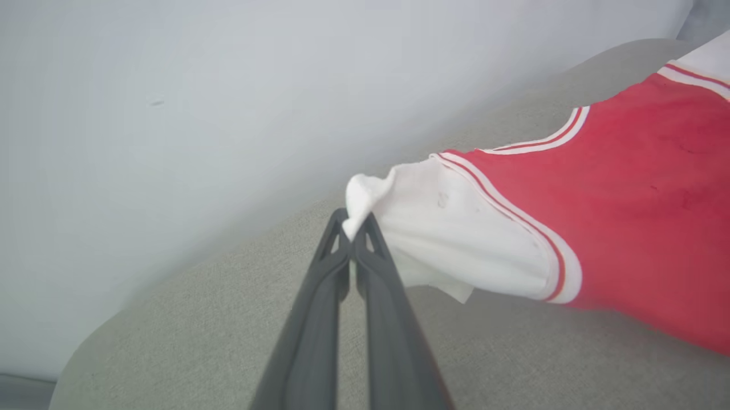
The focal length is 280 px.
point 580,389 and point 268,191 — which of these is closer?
point 580,389

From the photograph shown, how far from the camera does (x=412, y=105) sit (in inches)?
20.71

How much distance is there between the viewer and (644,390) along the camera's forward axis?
190 mm

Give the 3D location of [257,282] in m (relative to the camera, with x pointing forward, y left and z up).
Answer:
(0.332, 0.126, -0.104)

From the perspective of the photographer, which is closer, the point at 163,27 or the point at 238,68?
the point at 163,27

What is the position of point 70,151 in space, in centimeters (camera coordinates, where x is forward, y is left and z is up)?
(34.8, 38.5, 5.7)

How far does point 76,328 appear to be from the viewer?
52.1cm

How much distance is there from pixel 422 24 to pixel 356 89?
0.145m

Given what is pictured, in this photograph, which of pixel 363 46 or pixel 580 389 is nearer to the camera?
pixel 580 389

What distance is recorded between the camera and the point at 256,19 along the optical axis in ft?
1.140

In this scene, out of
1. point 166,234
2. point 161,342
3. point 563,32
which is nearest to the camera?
point 161,342

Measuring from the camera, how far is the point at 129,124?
1.179 feet

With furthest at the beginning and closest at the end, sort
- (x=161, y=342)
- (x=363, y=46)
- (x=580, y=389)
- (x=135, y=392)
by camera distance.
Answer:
1. (x=363, y=46)
2. (x=161, y=342)
3. (x=135, y=392)
4. (x=580, y=389)

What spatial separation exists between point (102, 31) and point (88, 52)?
0.030m

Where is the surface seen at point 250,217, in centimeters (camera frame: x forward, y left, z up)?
(52.7, 21.4, -4.2)

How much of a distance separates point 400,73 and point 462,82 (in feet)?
0.475

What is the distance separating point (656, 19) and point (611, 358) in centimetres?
94.5

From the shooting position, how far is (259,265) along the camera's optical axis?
1.150ft

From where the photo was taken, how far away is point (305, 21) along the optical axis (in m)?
0.371

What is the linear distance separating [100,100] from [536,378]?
543 mm

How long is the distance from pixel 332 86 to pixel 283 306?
32.7cm

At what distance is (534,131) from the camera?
1.302 ft

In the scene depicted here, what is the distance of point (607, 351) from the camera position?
0.691 ft
